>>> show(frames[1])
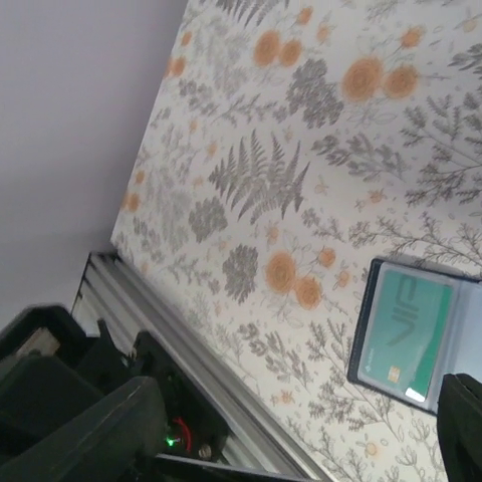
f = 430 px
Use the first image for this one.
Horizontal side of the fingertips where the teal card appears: right
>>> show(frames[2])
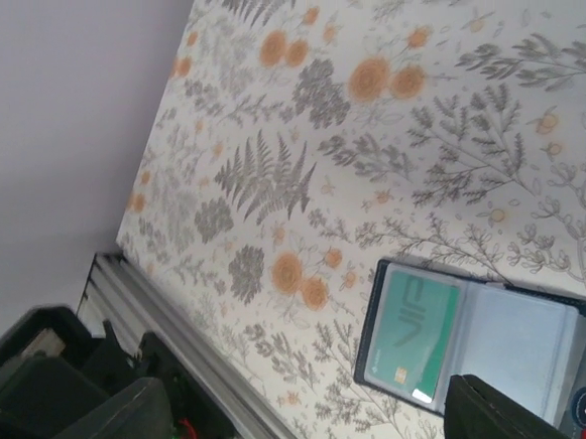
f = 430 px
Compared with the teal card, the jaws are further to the left in the image.
